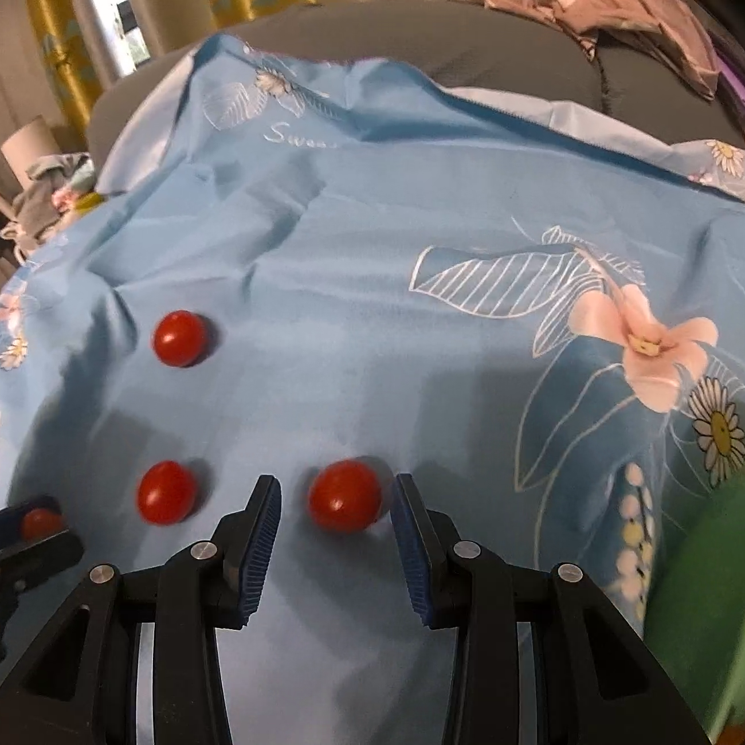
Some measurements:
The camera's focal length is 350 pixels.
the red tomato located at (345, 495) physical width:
1.0 in
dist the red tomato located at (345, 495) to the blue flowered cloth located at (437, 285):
4.0 in
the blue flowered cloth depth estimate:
6.1 in
